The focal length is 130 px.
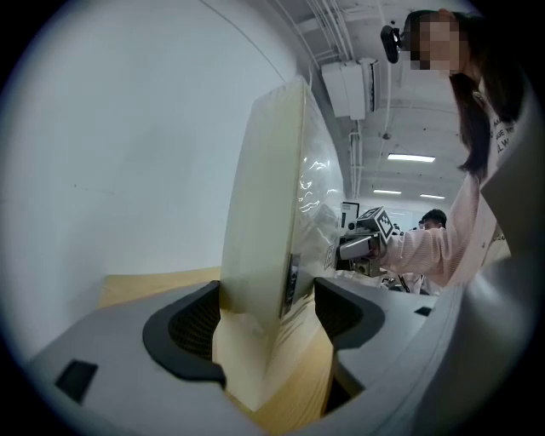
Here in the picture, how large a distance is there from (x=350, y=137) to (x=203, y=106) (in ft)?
8.401

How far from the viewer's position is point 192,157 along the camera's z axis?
0.393m

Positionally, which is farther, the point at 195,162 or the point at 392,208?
the point at 392,208

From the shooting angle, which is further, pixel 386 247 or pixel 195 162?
pixel 195 162

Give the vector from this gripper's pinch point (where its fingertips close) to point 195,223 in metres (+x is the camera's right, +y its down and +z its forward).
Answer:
(-0.296, -0.031, 0.332)

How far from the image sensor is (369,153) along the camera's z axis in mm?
3097

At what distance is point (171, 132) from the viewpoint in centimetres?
30.9

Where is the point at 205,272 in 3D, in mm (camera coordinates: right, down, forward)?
(-271, 226, 467)

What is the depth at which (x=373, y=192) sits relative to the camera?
4571 millimetres

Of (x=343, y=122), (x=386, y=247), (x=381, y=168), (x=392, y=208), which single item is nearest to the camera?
(x=386, y=247)

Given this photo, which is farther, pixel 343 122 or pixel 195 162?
pixel 343 122

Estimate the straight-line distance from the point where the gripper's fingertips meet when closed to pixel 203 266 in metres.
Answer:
0.502

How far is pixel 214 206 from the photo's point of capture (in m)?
0.503

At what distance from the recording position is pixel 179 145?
1.127 ft

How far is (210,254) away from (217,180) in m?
0.311

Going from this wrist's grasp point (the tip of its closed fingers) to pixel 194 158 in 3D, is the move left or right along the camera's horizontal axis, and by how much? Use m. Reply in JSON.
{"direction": "left", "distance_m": 0.287}

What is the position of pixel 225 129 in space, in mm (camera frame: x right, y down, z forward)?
(-200, -377, 470)

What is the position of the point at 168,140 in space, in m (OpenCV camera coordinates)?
(-0.334, -0.250, 0.309)

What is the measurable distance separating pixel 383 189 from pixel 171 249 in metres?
6.391

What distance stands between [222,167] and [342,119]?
285.6 centimetres

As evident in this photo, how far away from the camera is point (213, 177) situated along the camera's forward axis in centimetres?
47.6

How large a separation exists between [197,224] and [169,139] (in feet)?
1.041

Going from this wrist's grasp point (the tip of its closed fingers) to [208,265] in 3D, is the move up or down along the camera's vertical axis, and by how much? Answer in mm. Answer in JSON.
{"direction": "down", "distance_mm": 153}

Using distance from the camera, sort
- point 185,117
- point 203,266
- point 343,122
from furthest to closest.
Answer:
point 343,122 > point 203,266 > point 185,117

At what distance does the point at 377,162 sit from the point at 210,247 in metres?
4.966

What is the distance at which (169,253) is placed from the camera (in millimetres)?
368

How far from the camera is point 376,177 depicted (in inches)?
156.85
